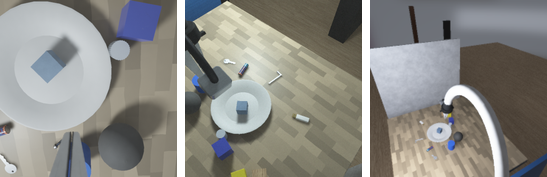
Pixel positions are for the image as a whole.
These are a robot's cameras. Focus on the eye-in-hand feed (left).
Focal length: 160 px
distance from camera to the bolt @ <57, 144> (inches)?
10.4in
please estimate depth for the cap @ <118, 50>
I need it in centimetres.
19.7cm
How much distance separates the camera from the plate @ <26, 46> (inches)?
8.7in
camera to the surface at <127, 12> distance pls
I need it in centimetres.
17.4cm
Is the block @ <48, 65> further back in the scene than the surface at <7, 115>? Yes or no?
no
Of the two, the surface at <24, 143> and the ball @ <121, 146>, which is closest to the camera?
the ball @ <121, 146>
